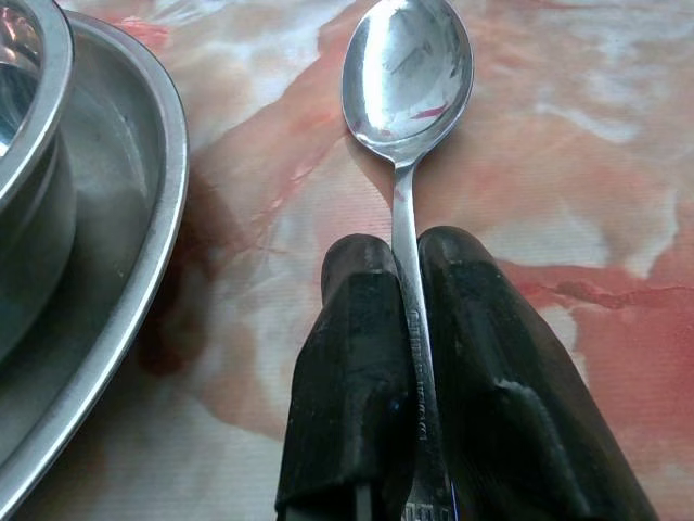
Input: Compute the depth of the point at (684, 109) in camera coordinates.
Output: 12.3 cm
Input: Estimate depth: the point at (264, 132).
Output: 14.0 cm
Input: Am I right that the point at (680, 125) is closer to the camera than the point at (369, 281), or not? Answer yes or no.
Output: no
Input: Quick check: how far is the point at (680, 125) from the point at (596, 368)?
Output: 7.9 cm
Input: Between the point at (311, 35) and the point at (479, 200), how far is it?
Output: 9.4 cm
